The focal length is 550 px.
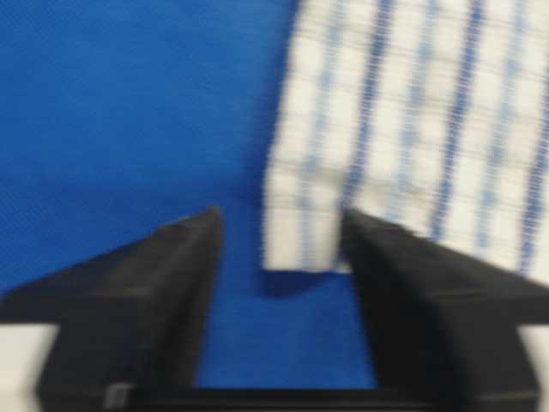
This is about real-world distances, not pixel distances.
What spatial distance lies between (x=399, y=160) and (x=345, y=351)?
0.196ft

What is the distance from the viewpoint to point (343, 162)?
164 millimetres

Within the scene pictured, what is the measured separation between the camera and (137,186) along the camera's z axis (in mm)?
163

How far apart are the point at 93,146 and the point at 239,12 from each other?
59 millimetres

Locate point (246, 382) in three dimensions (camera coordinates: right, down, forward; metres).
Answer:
(-0.006, 0.055, 0.167)

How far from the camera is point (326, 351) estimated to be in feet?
0.543

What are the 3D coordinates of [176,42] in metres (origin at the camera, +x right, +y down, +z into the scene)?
(-0.026, -0.048, 0.163)

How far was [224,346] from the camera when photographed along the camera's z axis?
0.546 ft

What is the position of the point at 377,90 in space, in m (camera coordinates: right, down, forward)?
(0.034, -0.034, 0.164)

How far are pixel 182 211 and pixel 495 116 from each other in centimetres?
9.8

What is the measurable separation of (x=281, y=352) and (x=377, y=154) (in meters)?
0.067

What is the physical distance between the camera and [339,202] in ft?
0.543

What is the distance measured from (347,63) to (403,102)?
0.067ft

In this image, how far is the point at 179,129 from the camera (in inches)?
6.43

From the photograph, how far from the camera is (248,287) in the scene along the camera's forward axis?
0.544 ft

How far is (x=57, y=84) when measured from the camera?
0.535 ft

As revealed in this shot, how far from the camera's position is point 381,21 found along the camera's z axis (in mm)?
163

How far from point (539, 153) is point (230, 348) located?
11.1 centimetres
